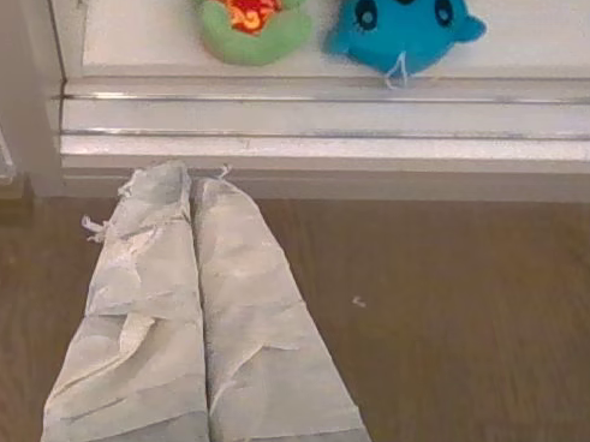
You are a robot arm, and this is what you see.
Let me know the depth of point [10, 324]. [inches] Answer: 28.7 in
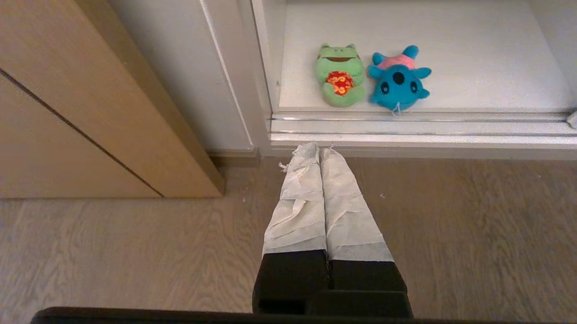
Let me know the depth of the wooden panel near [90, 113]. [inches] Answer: 16.6 in
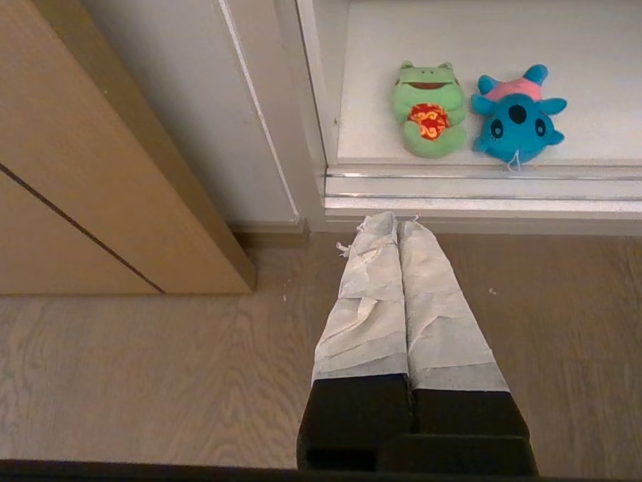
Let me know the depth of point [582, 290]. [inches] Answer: 28.5 in
